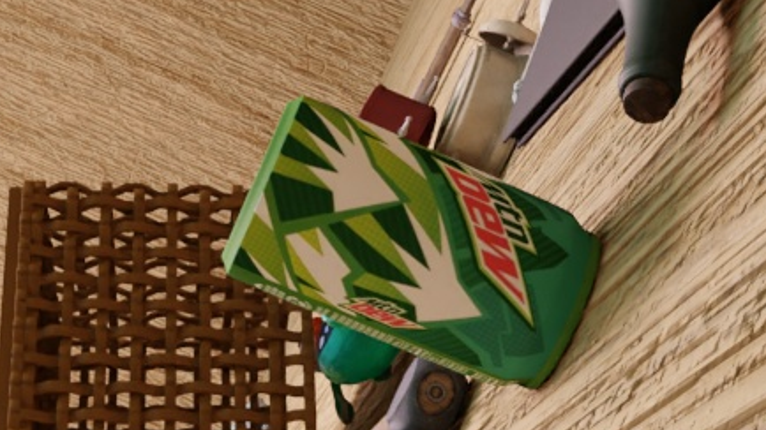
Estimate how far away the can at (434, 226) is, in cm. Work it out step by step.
Opposite edges: (255, 181), (580, 321)
Actual span ~ 15.0 cm
Span in the image = sqrt((580 - 255)**2 + (321 - 181)**2) = 354 px
Focal length ~ 1620 px
Depth = focal length * actual span / span in the image = 1620 * 15.0 / 354 = 68.6 cm
